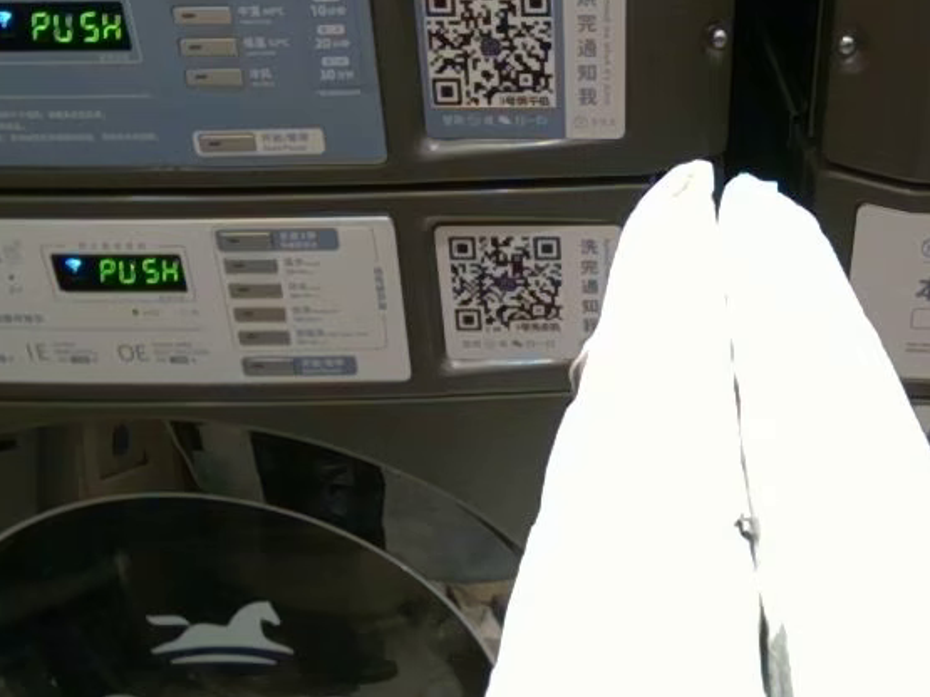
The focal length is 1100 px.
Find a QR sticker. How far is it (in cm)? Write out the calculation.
Position in the image: (485, 17)
Edges: (424, 45), (555, 45)
Span in pixels = 555 - 424 = 131 px
Real span ≈ 6.3 cm
Depth = focal length * real span / span in pixels = 1100 * 6.3 / 131 = 52.9 cm
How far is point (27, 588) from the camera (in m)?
0.76
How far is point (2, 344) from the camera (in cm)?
62.4
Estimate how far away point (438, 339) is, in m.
0.62
